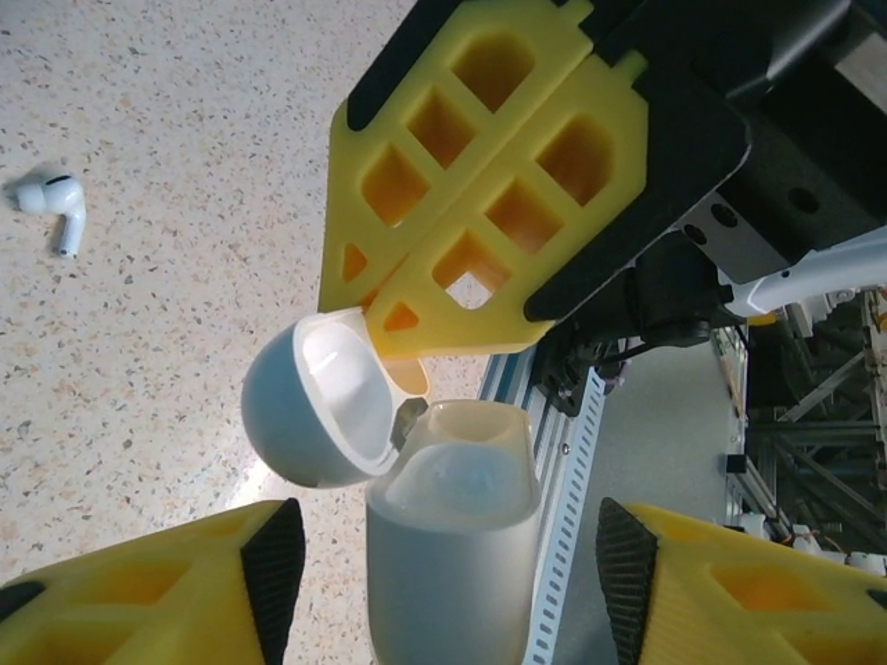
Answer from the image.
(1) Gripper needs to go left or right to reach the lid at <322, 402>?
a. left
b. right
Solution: a
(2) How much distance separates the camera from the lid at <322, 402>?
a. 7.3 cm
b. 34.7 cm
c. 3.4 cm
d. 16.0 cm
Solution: a
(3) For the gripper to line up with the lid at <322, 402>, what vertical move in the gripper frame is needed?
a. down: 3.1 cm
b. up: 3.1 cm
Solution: b
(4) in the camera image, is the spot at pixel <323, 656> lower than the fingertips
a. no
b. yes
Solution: b
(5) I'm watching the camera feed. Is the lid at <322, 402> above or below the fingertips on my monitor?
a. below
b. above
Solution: b
